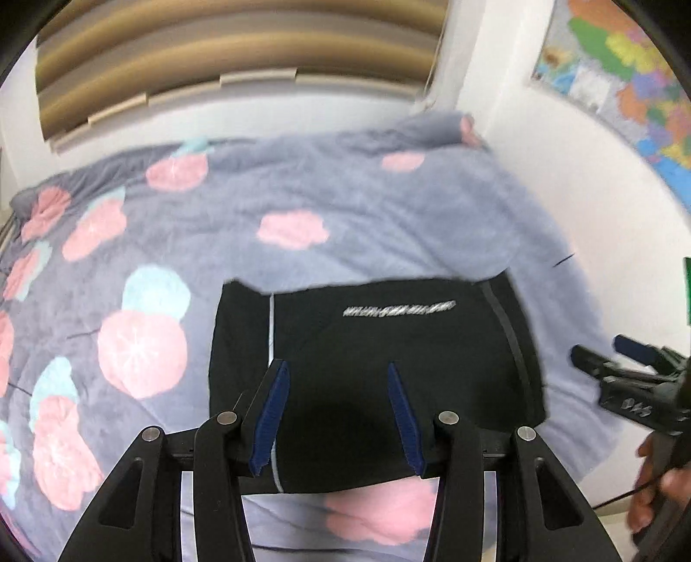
distance from camera to the spot at pixel 544,353? Use a full sentence.
Answer: Measured from the camera, the spot at pixel 544,353 is 0.410m away.
What's the 3D distance the spot at pixel 186,216 to the spot at pixel 484,251? Use a full sentence.
Answer: Taking depth into account, the spot at pixel 186,216 and the spot at pixel 484,251 are 0.668m apart.
Based on this photo, what's the distance between the spot at pixel 487,100 and the spot at pixel 502,201? Use a full sentence.
Answer: The segment joining the spot at pixel 487,100 and the spot at pixel 502,201 has a length of 0.399m.
